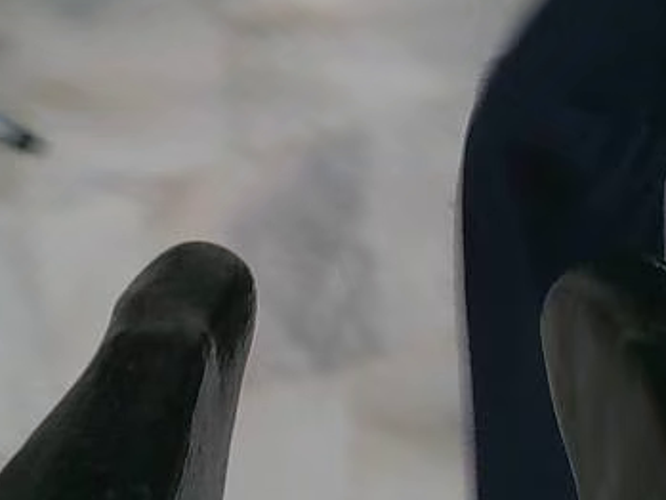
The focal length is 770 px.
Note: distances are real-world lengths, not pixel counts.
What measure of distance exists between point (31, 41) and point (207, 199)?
307mm

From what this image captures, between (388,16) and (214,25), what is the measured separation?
0.648ft

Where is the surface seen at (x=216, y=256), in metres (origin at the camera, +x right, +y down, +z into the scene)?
(-0.015, 0.001, 0.101)

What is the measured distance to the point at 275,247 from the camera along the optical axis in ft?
2.644

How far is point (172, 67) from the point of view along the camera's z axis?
86.8cm

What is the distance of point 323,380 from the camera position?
2.499ft

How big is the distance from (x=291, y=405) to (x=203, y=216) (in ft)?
0.736

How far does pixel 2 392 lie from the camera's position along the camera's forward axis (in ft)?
2.696

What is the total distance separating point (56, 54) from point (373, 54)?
0.376 metres

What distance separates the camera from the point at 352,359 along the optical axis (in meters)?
0.761

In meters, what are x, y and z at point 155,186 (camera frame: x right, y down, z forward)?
(-0.194, -0.070, 0.843)

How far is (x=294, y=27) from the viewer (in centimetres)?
85.2

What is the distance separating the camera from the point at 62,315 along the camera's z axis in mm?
828

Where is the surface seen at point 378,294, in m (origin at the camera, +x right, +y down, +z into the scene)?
(0.047, 0.046, 0.774)

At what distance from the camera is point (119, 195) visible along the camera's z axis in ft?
2.779

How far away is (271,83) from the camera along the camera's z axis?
0.844 metres

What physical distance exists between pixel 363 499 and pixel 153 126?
45.9cm
